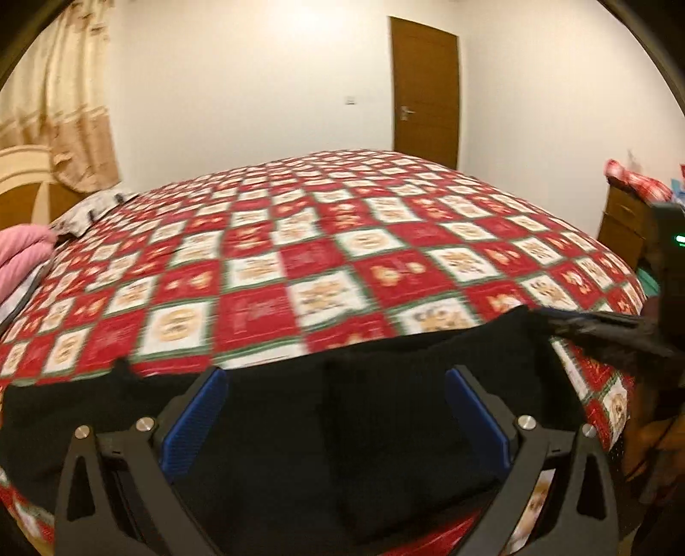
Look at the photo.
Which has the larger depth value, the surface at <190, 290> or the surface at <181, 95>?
The surface at <181, 95>
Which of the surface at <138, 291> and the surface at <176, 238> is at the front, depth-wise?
The surface at <138, 291>
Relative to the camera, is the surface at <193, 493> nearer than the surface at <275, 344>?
Yes
